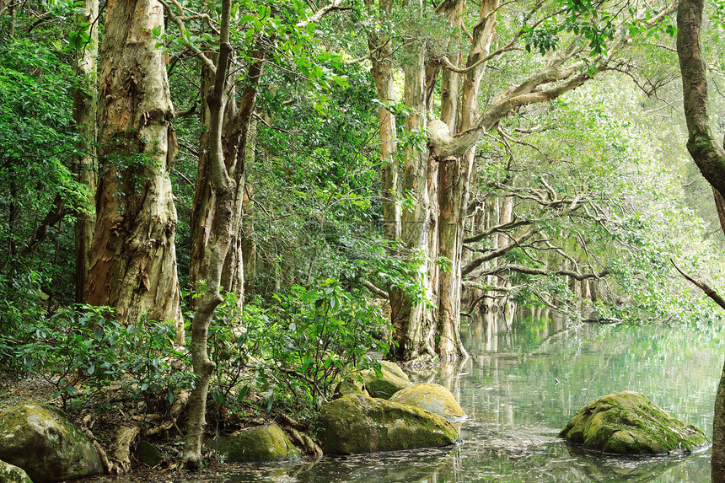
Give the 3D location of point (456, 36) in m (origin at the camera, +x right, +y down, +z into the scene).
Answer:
(2.07, -4.51, 13.41)

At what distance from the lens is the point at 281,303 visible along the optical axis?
7164mm

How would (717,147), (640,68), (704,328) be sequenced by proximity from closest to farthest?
(717,147)
(640,68)
(704,328)

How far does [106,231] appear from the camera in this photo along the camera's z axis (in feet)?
22.4

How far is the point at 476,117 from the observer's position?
16.0 metres

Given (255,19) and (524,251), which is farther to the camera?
(524,251)

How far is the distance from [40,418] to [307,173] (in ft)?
24.5

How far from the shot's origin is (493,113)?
46.3ft

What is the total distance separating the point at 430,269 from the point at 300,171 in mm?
4601

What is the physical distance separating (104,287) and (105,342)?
4.80ft

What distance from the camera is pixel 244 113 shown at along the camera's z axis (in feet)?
26.3

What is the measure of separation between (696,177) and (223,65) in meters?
46.6

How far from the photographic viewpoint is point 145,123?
7062 millimetres

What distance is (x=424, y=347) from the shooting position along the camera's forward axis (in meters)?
14.0

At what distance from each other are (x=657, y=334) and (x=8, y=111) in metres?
26.9

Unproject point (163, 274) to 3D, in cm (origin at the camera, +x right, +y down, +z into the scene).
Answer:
(-228, 38, 696)

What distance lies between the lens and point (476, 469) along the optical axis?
600cm

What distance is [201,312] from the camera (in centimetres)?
496

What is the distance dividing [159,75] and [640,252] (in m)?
12.3

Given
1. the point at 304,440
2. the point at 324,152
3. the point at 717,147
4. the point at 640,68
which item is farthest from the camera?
the point at 640,68

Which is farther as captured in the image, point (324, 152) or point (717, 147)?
point (324, 152)

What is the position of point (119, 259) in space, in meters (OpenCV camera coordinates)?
(-2.70, 0.20, 6.77)
